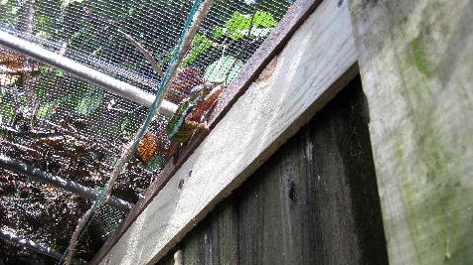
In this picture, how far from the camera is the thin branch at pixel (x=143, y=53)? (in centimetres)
roughly 173.6 centimetres
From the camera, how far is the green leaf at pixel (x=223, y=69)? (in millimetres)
roughly 1741 millimetres
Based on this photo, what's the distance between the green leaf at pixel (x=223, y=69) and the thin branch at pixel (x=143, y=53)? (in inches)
roughly 6.0 inches
